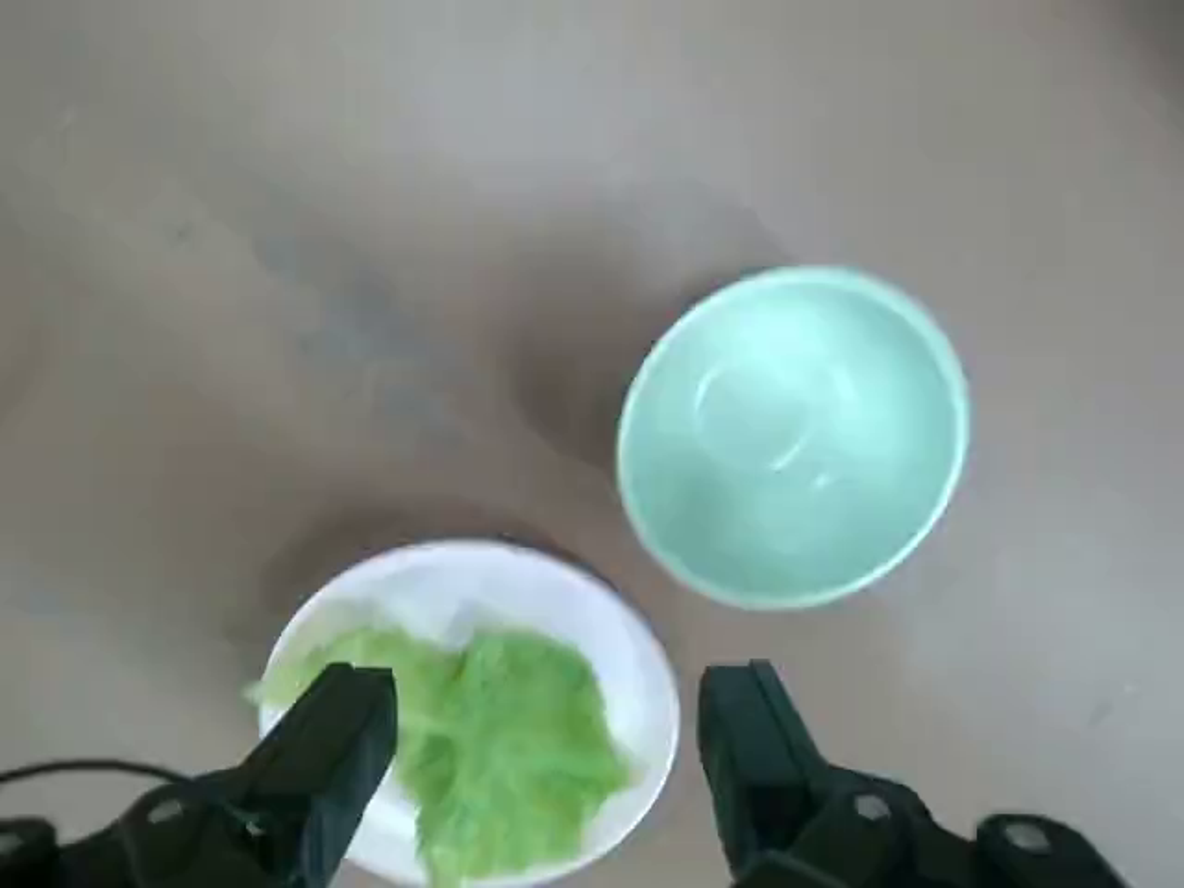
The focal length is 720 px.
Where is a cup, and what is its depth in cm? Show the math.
Pixel: (792, 435)
Edge pixels: (616, 439), (968, 439)
Apparent size = 968 − 616 = 352 px
Actual size ≈ 12.6 cm
Depth = focal length × actual size / apparent size = 720 × 12.6 / 352 = 25.8 cm
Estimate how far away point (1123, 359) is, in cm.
28.8
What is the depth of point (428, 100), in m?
0.26
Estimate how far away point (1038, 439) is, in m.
0.30
